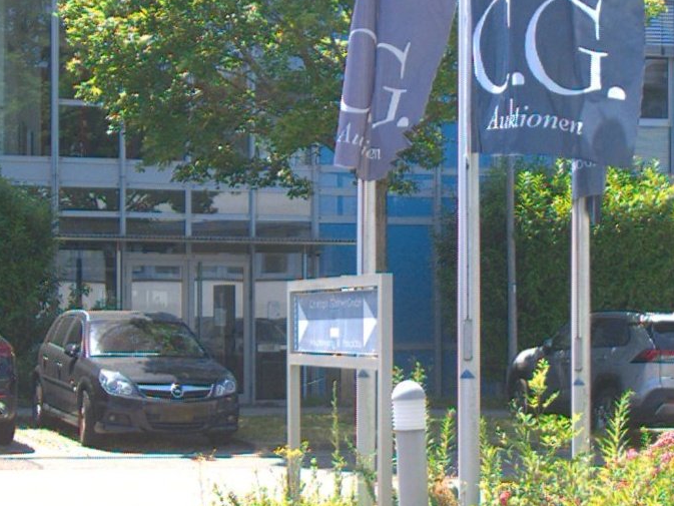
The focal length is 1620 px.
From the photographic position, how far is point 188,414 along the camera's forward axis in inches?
704

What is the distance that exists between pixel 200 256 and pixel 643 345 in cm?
1500

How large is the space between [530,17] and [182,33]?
40.9ft

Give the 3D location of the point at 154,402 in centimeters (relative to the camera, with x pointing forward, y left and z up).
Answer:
(1765, 200, -156)

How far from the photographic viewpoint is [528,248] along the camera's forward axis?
26.3 metres

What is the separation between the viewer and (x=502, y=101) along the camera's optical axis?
8.30m

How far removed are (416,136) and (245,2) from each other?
10352 mm

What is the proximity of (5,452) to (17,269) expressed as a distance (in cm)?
694

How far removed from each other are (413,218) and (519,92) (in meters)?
22.2

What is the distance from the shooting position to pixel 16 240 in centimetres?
2366

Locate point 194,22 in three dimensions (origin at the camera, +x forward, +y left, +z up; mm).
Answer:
(19844, 1746, 2686)

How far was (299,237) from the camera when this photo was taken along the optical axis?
28.7m

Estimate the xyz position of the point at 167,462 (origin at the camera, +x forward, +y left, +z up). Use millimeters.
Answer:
(16742, 1758, -2076)

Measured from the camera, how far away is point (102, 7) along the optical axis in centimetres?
2189

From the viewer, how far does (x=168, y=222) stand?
33.2m

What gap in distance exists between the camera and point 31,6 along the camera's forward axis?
30.3 metres

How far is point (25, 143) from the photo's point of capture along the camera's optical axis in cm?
3276
